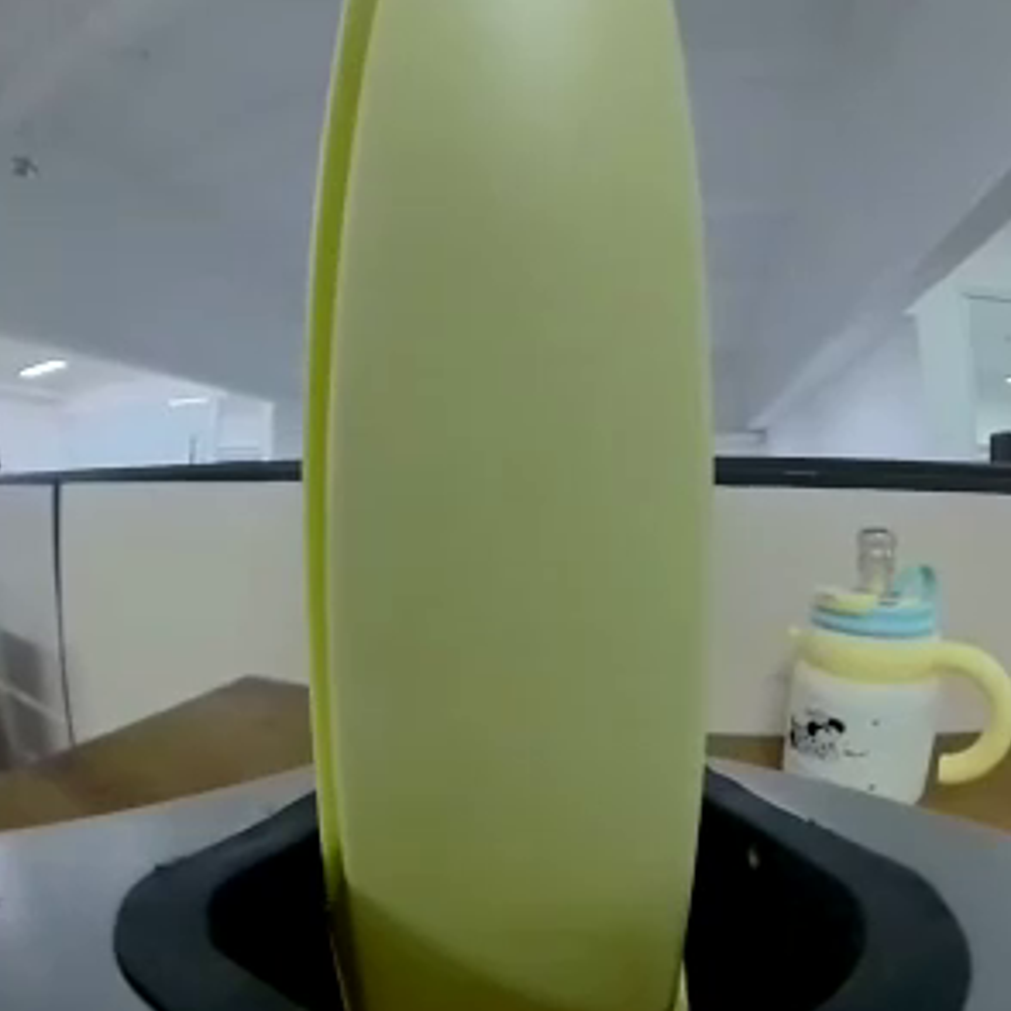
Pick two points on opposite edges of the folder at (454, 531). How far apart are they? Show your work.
Physical span ≈ 5.3 cm
Endpoints: (307, 531), (710, 531)
Span in pixels = 710 − 307 = 403 px
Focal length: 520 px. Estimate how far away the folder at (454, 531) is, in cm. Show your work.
Distance from the camera = focal length × physical span / span in pixels = 520 × 5.3 / 403 = 6.8 cm
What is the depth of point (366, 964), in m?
0.063
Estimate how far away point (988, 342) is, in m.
2.525
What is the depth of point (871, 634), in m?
0.335
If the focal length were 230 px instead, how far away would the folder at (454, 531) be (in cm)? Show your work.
Distance from the camera = focal length × physical span / span in pixels = 230 × 5.3 / 403 = 3.0 cm
